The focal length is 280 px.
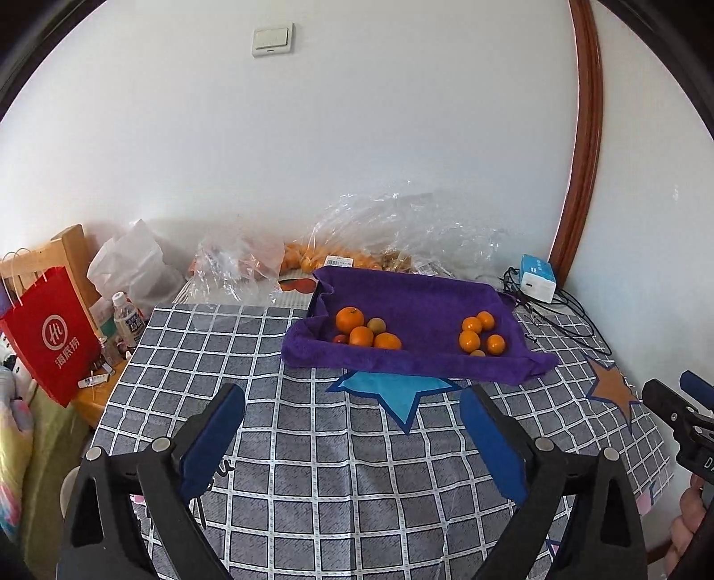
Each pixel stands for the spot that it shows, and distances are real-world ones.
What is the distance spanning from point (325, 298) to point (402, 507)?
1.047 feet

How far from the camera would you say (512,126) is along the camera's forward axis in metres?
0.46

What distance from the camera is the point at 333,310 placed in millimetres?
444

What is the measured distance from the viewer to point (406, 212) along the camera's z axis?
55.0 centimetres

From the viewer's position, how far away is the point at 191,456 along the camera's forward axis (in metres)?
0.06

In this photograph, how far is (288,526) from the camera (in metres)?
0.19

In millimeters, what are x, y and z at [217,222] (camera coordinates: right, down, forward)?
(-321, -207, 575)

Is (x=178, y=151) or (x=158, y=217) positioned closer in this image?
(x=178, y=151)

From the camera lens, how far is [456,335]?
0.42 meters

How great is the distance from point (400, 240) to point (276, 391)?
404 millimetres

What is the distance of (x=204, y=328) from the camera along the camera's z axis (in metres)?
0.38

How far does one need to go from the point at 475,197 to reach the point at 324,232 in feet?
1.20

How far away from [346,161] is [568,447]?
0.64 meters

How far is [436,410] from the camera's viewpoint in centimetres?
31.0

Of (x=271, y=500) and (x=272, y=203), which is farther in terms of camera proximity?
(x=272, y=203)

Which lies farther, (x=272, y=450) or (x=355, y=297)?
(x=355, y=297)

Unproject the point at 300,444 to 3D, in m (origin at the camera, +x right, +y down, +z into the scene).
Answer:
(-0.054, 0.142, 0.261)

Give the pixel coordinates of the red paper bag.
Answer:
[53,335]
